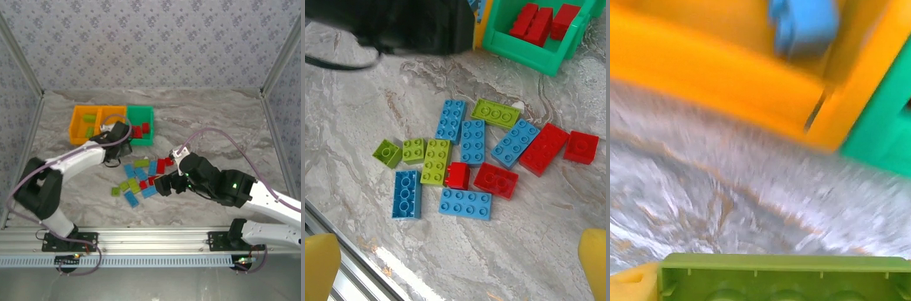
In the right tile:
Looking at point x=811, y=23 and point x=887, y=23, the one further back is point x=811, y=23.
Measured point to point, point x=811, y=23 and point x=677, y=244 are 4.6 inches apart.
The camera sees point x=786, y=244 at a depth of 6.6 inches.
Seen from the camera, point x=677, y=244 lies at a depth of 6.4 inches.
